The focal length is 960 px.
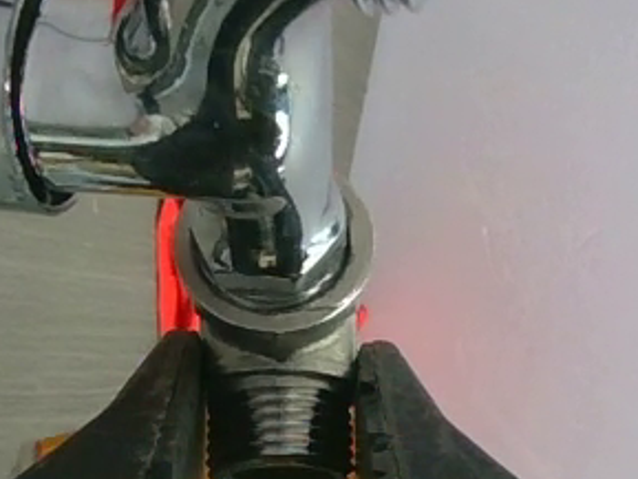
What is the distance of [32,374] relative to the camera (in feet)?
1.67

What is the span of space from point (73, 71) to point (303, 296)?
0.04m

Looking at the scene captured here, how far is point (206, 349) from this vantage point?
0.427ft

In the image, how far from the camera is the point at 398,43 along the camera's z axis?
912mm

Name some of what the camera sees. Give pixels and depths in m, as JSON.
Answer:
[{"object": "silver faucet", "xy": [277, 1], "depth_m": 0.093}]

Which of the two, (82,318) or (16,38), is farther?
(82,318)

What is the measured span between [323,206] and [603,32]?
794mm

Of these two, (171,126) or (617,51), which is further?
(617,51)

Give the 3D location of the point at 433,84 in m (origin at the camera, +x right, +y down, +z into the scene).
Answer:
(0.106, -0.143, 0.894)

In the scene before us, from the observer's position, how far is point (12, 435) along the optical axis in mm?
502

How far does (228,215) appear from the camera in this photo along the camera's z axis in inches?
4.39

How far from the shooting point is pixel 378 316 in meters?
0.88

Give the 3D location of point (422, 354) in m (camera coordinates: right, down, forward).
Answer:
(0.093, 0.103, 0.863)

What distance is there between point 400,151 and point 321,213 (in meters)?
0.79

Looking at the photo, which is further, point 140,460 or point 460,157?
point 460,157

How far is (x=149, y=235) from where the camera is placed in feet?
1.96

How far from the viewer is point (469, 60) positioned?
2.906ft

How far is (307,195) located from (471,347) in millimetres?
757
